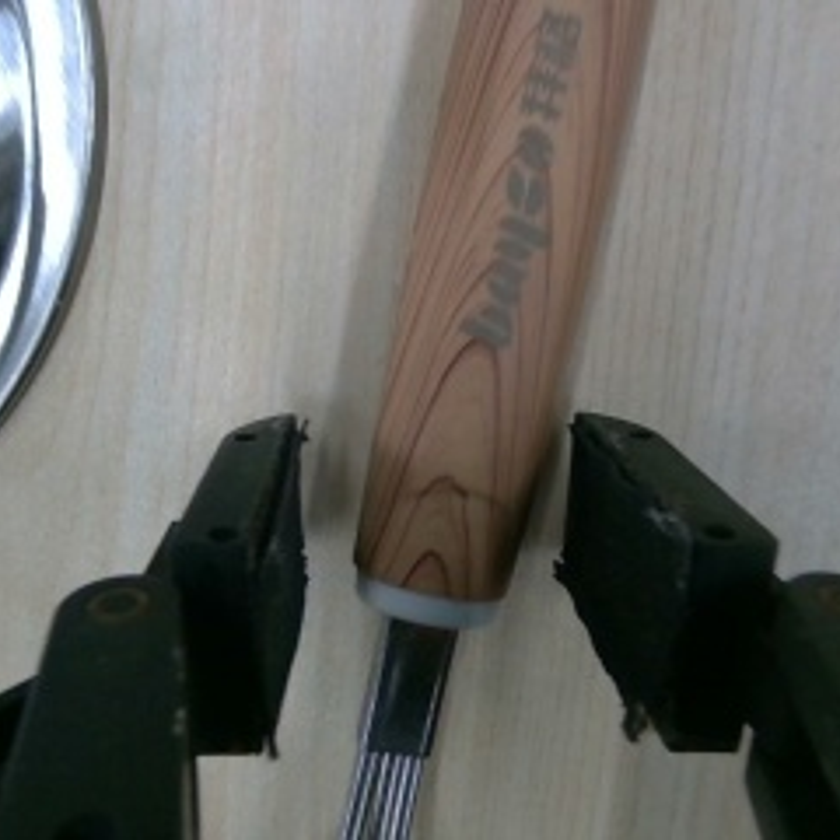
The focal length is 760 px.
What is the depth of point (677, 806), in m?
0.119
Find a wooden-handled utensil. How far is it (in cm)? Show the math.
Location: (509, 295)
Endpoints: (385, 391), (555, 432)
Span in the image = √((555 − 385)² + (432 − 391)²) = 175 px
Actual span ≈ 2.3 cm
Distance = focal length × actual span ÷ span in the image = 760 × 2.3 ÷ 175 = 10.0 cm
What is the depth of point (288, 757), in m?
0.122
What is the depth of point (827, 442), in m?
0.110
